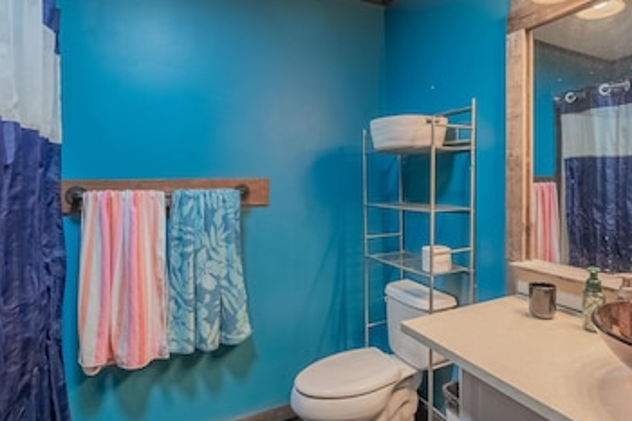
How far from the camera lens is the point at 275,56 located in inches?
85.1

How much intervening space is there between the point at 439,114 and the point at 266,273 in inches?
45.9

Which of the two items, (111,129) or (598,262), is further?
(111,129)

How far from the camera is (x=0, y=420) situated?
1.29 meters

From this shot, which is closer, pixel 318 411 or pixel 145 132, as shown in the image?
pixel 318 411

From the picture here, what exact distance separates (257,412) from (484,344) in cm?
151

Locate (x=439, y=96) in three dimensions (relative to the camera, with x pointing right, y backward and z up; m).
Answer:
(0.61, -1.93, 0.55)

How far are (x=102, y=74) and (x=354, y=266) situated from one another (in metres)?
1.50

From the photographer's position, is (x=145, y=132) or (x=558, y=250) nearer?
(x=558, y=250)

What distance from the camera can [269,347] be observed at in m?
2.27

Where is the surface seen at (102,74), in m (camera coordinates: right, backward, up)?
(-0.86, -1.93, 0.58)

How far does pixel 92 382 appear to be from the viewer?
2011 millimetres

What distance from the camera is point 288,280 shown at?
7.48 ft

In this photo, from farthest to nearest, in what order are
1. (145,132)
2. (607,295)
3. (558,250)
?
(145,132) → (558,250) → (607,295)

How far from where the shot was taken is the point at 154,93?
2003mm

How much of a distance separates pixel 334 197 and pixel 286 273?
0.47 m

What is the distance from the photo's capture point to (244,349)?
2217 mm

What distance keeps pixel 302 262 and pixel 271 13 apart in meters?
1.28

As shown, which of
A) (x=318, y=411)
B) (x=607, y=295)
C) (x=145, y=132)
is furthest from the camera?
(x=145, y=132)

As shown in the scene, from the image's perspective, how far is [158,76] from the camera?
2.00 m

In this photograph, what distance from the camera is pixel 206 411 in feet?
7.11

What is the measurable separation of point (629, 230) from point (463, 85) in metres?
0.93

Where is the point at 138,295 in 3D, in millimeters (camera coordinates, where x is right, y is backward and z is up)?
(-696, -1932, -338)
